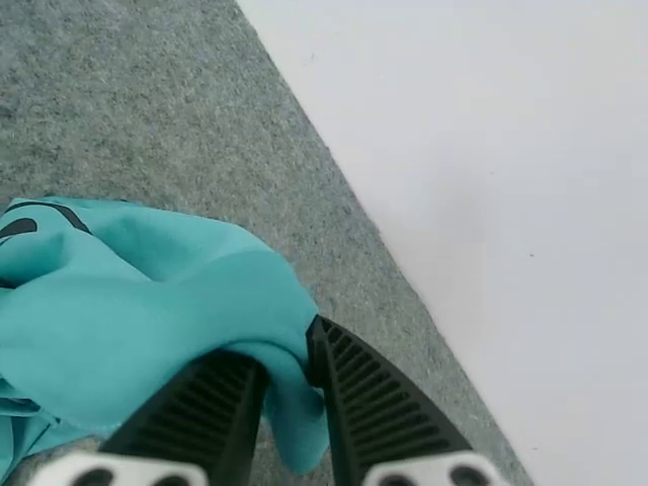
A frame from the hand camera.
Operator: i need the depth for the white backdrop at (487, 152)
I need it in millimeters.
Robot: Its depth is about 348 millimeters.
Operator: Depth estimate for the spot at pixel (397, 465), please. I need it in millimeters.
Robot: Close to 76 millimeters.
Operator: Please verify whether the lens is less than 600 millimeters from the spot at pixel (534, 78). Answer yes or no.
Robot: yes
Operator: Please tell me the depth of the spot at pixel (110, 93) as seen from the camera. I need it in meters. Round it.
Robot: 0.32 meters from the camera.
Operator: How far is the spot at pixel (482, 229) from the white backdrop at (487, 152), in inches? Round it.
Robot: Close to 3 inches.
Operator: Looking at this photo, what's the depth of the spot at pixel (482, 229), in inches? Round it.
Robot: Around 15 inches.
